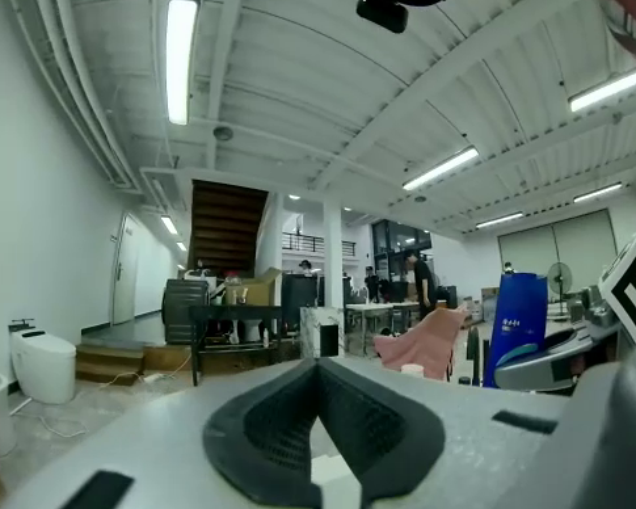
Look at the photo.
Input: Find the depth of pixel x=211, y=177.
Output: 2.61 m
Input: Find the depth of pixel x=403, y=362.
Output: 1.45 m
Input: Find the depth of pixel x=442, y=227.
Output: 5.22 m
